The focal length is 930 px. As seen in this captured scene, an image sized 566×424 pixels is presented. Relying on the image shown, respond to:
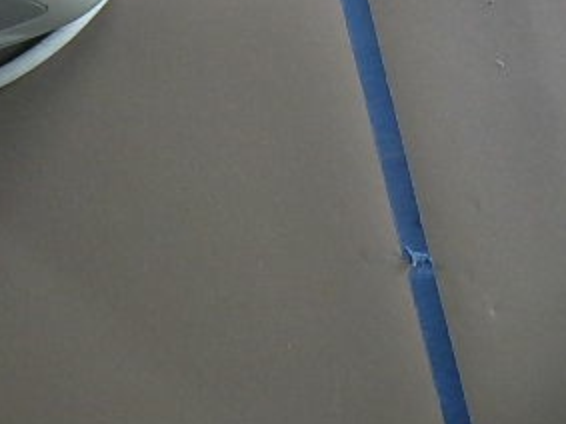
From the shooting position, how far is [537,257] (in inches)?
13.47

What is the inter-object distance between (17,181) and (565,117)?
0.21m

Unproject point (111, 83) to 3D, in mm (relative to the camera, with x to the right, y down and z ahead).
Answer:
(-64, -49, 358)

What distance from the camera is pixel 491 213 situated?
0.34 metres

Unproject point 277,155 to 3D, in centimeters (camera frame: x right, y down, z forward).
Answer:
(-0.2, -2.2, 35.2)

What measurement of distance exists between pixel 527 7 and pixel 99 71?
0.16 meters

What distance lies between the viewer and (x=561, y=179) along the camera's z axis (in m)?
0.34

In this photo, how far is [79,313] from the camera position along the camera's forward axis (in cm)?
36.4

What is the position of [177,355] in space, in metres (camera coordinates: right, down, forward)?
(-0.040, 0.054, 0.361)

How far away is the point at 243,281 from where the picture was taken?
0.36 meters

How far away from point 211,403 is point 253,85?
0.12 m

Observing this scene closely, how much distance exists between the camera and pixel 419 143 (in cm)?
34.5

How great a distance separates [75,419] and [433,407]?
13.7cm

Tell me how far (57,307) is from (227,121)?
0.316ft

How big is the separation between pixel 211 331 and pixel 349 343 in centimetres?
5.3

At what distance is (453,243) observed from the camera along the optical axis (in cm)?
34.6

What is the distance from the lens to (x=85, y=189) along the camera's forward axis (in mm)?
362

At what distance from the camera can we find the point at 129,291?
0.36 meters
